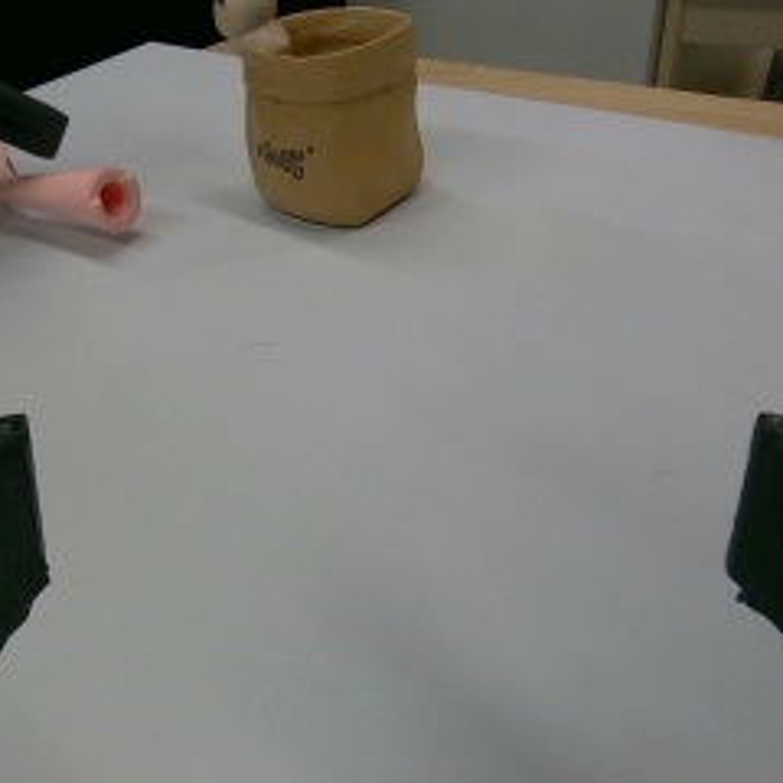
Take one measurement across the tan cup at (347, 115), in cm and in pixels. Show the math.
Real size ≈ 7.6 cm
Edges: (246, 115), (415, 115)
Size in the image = 415 - 246 = 169 px
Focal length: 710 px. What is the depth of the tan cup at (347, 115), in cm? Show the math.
Distance from the camera = focal length · real size / size in the image = 710 · 7.6 / 169 = 31.9 cm
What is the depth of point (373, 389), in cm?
24.1
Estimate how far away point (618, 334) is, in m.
0.242
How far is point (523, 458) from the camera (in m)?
0.207
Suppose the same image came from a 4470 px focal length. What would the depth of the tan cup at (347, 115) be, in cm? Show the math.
Distance from the camera = focal length · real size / size in the image = 4470 · 7.6 / 169 = 201.0 cm
